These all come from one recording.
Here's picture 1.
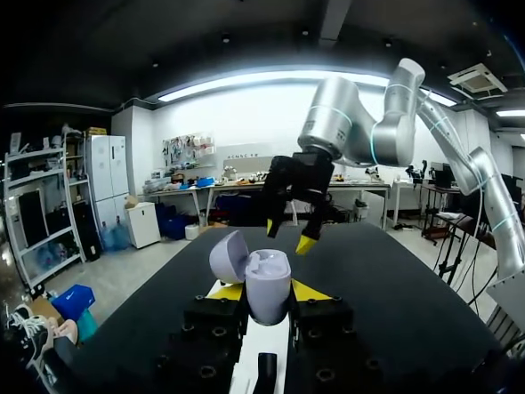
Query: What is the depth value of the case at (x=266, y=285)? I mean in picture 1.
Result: The case at (x=266, y=285) appears at a camera distance of 0.3 feet.
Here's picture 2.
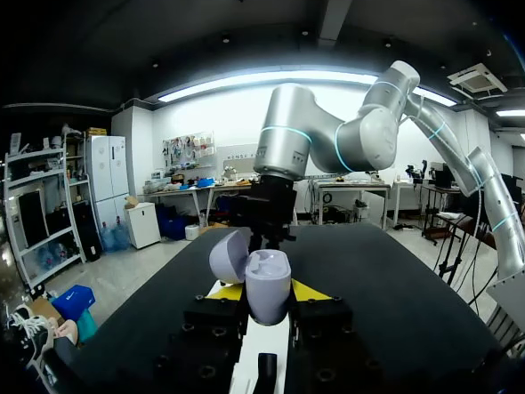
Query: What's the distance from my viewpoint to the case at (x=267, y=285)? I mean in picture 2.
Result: The distance between the camera and the case at (x=267, y=285) comes out to 0.3 feet.
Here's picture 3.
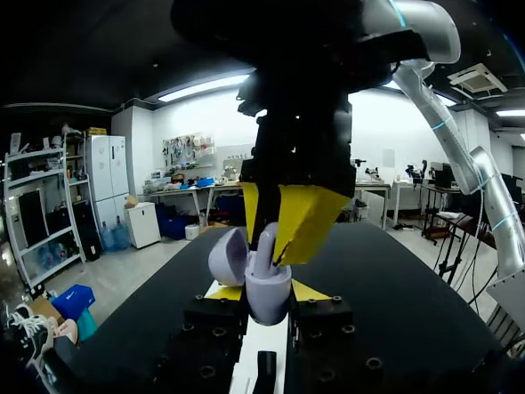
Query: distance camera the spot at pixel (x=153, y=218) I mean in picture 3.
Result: The range from the camera to the spot at pixel (x=153, y=218) is 8.1 feet.
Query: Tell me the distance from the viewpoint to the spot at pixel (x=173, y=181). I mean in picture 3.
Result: The distance from the camera to the spot at pixel (x=173, y=181) is 10.7 feet.
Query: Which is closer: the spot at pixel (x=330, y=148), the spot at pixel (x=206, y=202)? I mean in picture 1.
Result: Of the spot at pixel (x=330, y=148) and the spot at pixel (x=206, y=202), the one in front from the camera's view is the spot at pixel (x=330, y=148).
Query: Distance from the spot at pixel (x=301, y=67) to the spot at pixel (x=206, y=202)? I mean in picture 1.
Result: The vector from the spot at pixel (x=206, y=202) to the spot at pixel (x=301, y=67) has a length of 9.1 feet.
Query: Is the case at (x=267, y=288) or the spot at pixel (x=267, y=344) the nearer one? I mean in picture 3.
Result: Of the case at (x=267, y=288) and the spot at pixel (x=267, y=344), the lower depth value goes to the case at (x=267, y=288).
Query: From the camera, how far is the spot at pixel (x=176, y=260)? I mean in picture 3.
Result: The distance from the camera to the spot at pixel (x=176, y=260) is 1.6 feet.
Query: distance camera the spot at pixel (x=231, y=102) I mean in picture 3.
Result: Measured from the camera, the spot at pixel (x=231, y=102) is 10.2 feet away.
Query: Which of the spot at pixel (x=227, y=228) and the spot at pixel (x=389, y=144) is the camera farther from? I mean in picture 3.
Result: From the camera's viewpoint, the farther of the spot at pixel (x=227, y=228) and the spot at pixel (x=389, y=144) is the spot at pixel (x=389, y=144).
